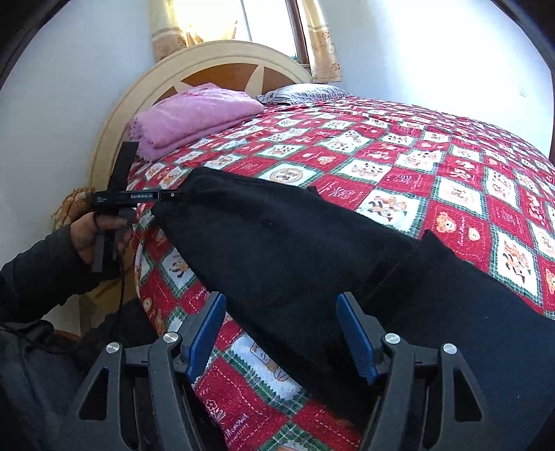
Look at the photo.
When you look at this photo, can you tell me which of the two, the spot at pixel column 185, row 87 or the grey pillow seen at column 305, row 92, is positioned farther away from the camera that took it?
The grey pillow seen at column 305, row 92

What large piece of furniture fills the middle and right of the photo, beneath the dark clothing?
A bed

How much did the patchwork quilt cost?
The photo doesn't show a price, so I can't tell what the quilt cost.

Looking at this photo, is the pants seen at column 295, row 243 or the folded pink blanket seen at column 194, row 115 farther from where the picture was taken?
The folded pink blanket

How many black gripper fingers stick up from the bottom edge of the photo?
Four

